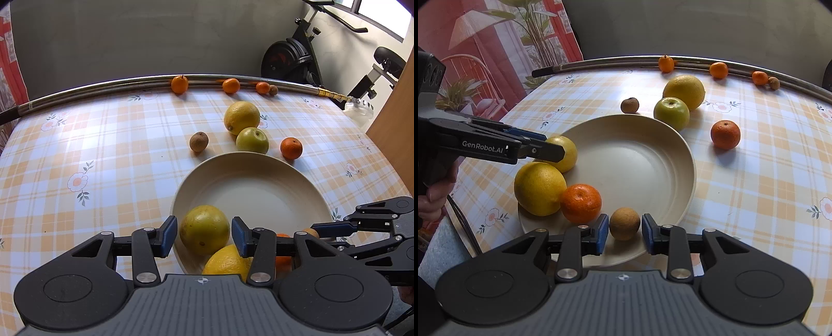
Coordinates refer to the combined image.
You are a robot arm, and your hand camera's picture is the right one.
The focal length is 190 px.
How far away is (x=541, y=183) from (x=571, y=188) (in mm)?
31

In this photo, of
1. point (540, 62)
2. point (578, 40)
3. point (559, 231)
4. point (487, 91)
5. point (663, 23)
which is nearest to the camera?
point (559, 231)

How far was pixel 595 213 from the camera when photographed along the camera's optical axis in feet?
0.525

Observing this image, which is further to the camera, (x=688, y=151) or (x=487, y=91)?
(x=487, y=91)

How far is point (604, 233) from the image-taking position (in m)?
0.108

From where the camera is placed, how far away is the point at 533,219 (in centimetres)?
17.7

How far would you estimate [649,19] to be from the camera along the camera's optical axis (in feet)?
3.372

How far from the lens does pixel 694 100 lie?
0.782ft

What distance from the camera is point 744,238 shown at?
0.458 feet

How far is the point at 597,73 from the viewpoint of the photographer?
1.460 feet

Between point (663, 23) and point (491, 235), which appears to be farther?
point (663, 23)

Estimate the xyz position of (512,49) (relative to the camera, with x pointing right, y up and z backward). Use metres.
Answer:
(-0.488, 0.537, -0.612)

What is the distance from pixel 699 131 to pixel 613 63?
0.329 metres

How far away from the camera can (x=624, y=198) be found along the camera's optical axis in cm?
19.3

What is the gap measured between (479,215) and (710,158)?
330 mm

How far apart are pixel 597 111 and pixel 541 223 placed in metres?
0.212

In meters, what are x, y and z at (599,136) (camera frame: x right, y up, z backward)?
(-0.032, 0.046, -0.251)
